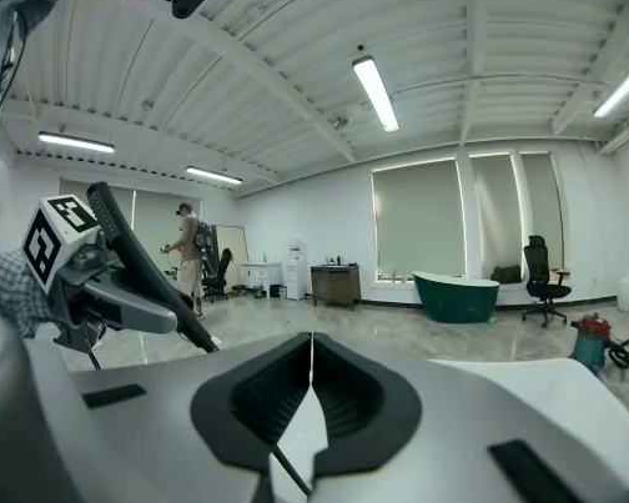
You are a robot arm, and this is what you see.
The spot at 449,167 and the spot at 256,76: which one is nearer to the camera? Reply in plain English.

It looks like the spot at 256,76 is nearer.

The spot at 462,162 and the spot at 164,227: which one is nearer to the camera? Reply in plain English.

It looks like the spot at 462,162 is nearer.

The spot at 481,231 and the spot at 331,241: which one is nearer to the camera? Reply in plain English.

It looks like the spot at 481,231 is nearer.

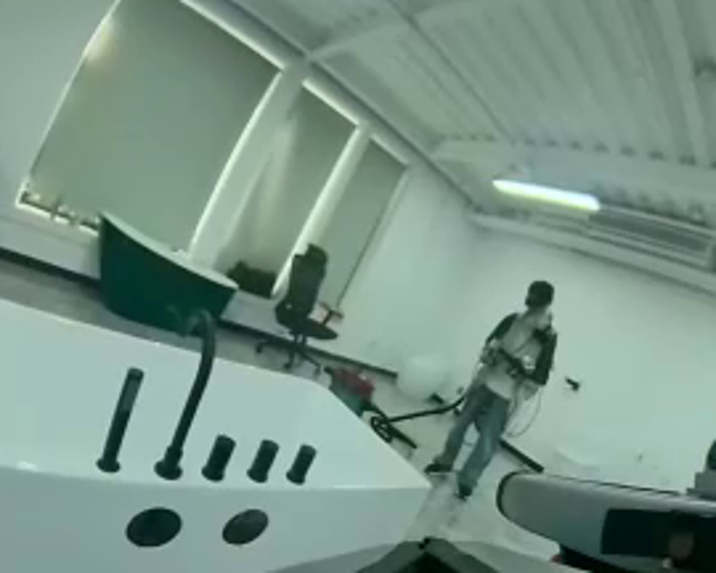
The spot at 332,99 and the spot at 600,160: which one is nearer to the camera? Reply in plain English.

It looks like the spot at 600,160 is nearer.

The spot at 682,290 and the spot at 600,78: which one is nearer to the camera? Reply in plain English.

It looks like the spot at 600,78 is nearer.

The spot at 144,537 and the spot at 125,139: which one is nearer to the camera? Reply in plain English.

It looks like the spot at 144,537 is nearer.

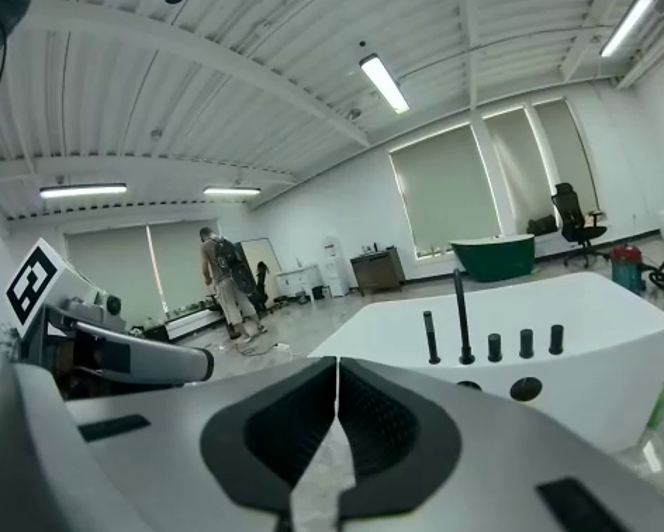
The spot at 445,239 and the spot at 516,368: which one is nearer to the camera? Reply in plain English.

It looks like the spot at 516,368 is nearer.

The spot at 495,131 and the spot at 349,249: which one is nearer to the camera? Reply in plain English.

It looks like the spot at 495,131 is nearer.

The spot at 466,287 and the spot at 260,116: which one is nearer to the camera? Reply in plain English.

It looks like the spot at 260,116 is nearer.

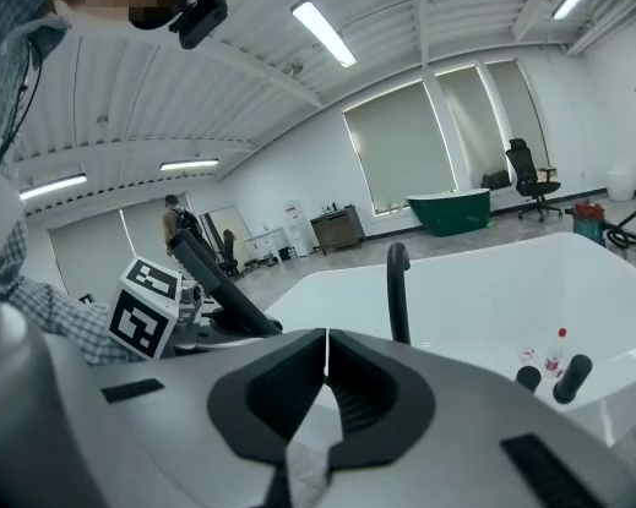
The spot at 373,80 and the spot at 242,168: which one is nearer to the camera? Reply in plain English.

It looks like the spot at 373,80 is nearer.

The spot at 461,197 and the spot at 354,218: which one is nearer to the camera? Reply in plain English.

It looks like the spot at 461,197 is nearer.

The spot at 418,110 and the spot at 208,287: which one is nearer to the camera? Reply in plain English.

It looks like the spot at 208,287 is nearer.

